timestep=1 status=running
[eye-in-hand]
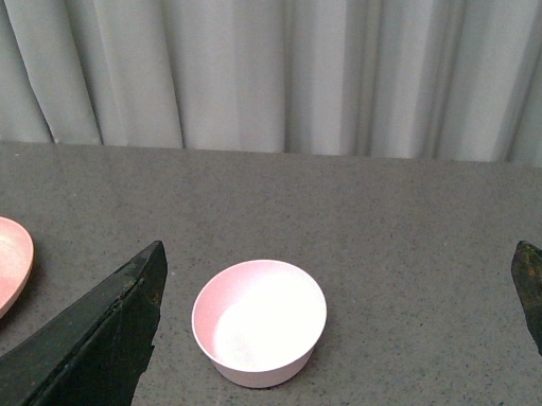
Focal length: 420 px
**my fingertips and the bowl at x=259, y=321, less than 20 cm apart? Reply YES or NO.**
NO

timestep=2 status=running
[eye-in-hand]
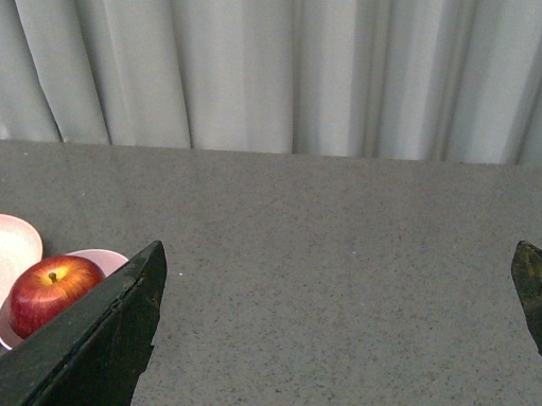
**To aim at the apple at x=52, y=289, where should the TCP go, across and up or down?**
Left by 21.6 cm, then down by 20.6 cm

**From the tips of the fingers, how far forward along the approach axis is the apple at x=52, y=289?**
17.5 cm

